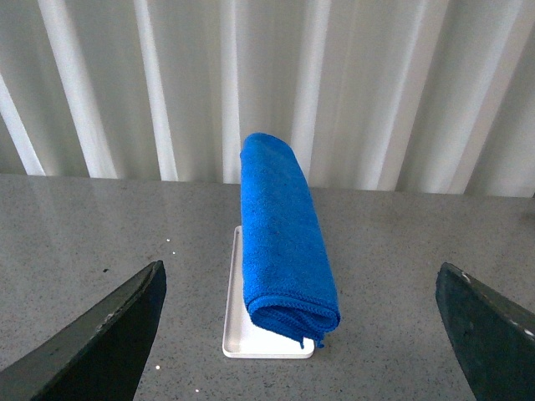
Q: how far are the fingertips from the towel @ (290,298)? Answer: It's 19.0 cm.
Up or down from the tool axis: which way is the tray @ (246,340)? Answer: It's down.
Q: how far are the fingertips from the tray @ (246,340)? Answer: It's 32.9 cm.
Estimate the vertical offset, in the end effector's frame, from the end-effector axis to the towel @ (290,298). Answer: It's 14.0 cm down in the gripper's frame.
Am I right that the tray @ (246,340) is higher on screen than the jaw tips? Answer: No.
